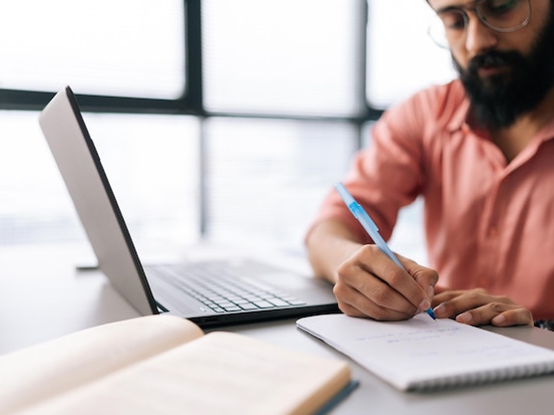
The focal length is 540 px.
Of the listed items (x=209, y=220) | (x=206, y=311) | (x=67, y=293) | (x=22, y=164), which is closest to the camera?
(x=206, y=311)

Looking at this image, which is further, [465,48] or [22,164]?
[22,164]

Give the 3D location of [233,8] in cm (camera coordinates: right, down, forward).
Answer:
(-21, -95, 255)

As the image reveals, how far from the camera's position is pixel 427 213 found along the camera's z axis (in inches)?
52.6

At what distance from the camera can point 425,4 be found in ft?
3.98

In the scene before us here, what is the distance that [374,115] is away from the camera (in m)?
2.96

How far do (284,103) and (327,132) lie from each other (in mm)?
322

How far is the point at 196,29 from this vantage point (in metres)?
2.43

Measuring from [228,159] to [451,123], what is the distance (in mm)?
1507

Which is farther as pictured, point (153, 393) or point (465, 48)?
point (465, 48)

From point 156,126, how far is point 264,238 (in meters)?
0.79

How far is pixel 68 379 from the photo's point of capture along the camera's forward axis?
1.32 feet

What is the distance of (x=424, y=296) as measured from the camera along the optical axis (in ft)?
1.98

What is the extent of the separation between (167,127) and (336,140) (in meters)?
0.97

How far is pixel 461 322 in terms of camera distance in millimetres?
633

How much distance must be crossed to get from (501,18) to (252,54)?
1.71m

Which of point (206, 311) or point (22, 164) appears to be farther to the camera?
point (22, 164)

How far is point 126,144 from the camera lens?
93.7 inches

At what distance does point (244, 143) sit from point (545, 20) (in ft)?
5.63

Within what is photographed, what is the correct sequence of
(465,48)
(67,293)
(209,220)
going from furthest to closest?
(209,220) → (465,48) → (67,293)

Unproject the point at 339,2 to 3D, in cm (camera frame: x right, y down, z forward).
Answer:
(33, -108, 282)

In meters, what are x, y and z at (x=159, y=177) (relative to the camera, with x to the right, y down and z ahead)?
(-0.53, -0.14, 2.46)

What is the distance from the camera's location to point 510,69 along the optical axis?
1.14 metres
